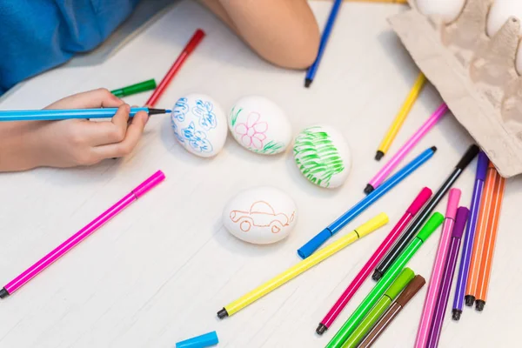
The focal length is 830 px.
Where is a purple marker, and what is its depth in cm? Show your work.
Pixel: (469, 237)
Endpoints: (455, 318), (483, 153)
Size in pixels = sqrt((483 - 455)**2 + (318 - 153)**2) = 167 px
Real size ~ 12.4 cm
Depth = focal length * real size / size in pixels = 830 * 12.4 / 167 = 61.6 cm
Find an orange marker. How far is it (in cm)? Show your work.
Pixel: (480, 233)
Endpoints: (468, 304), (492, 163)
Size in pixels = sqrt((492 - 468)**2 + (304 - 163)**2) = 143 px
Real size ~ 10.7 cm
Depth = focal length * real size / size in pixels = 830 * 10.7 / 143 = 62.1 cm
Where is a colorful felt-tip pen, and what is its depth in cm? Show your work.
Pixel: (303, 265)
Endpoints: (217, 316), (386, 217)
Size in pixels = sqrt((386 - 217)**2 + (316 - 217)**2) = 196 px
Real size ~ 14.2 cm
Depth = focal length * real size / size in pixels = 830 * 14.2 / 196 = 60.1 cm
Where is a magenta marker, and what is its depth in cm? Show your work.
Pixel: (405, 149)
Endpoints: (364, 192), (446, 105)
Size in pixels = sqrt((446 - 364)**2 + (192 - 105)**2) = 120 px
Real size ~ 9.5 cm
Depth = focal length * real size / size in pixels = 830 * 9.5 / 120 = 65.7 cm
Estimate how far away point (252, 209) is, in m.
0.60
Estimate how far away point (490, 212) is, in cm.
62.6
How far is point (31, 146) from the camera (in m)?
0.63
